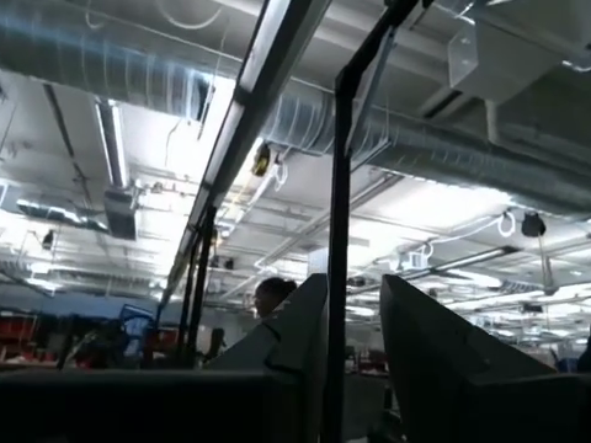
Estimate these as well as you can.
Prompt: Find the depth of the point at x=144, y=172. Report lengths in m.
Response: ~3.914 m

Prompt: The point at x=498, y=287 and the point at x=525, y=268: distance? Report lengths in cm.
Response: ~44.1 cm

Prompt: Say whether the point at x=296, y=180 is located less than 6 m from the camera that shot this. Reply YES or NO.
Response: YES

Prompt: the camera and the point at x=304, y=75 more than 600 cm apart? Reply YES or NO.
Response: NO

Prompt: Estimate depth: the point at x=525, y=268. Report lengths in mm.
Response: ~4775 mm

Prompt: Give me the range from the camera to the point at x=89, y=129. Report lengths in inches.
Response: ~135.4 in

